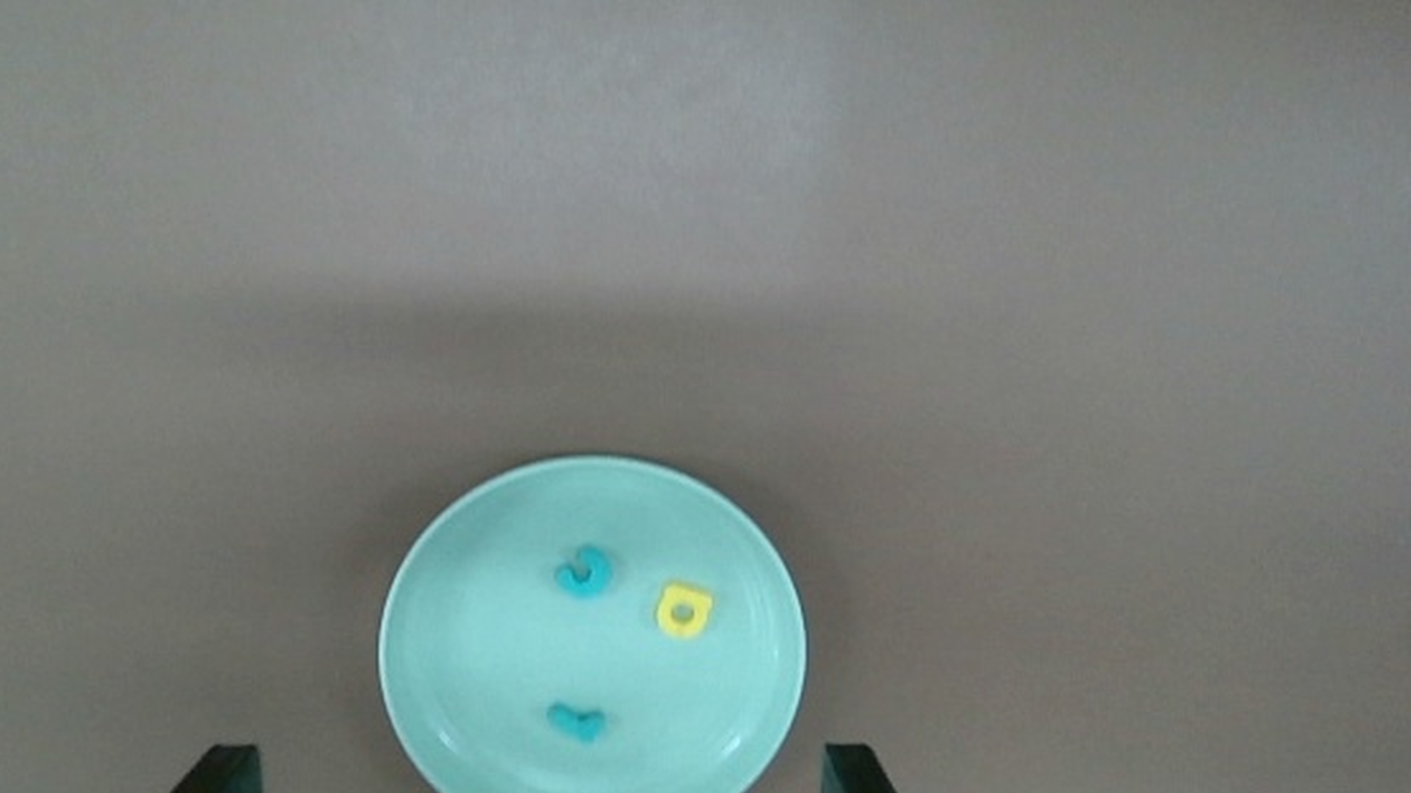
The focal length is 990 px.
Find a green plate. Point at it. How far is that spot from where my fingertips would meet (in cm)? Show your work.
Where the fingertips would meet: at (543, 769), depth ≈ 16.4 cm
Green plate: at (593, 641), depth ≈ 47.4 cm
Ahead = object depth - fingertip depth = 47.4 - 16.4 = 31.0 cm
Right of the fingertips ≈ 0.5 cm
Down from the fingertips ≈ 5.5 cm
Distance = √(ahead² + right² + down²) = √(31.0² + 0.5² + 5.5²) = 31.5 cm
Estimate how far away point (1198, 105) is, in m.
0.44
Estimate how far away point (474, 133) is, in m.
0.43
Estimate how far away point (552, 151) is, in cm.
43.3
